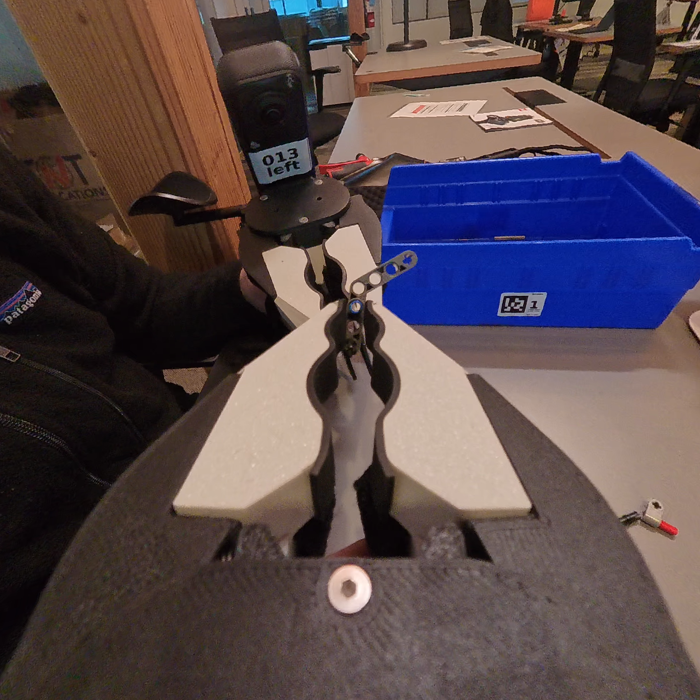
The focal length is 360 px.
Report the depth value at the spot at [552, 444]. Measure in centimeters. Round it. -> about 8cm
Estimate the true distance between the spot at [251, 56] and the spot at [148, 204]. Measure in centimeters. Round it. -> about 39cm
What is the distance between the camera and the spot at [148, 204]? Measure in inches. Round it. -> about 20in
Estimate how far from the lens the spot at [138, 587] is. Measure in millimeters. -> about 54mm
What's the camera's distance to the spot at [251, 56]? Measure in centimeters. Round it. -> about 18cm
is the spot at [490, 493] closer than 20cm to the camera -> yep
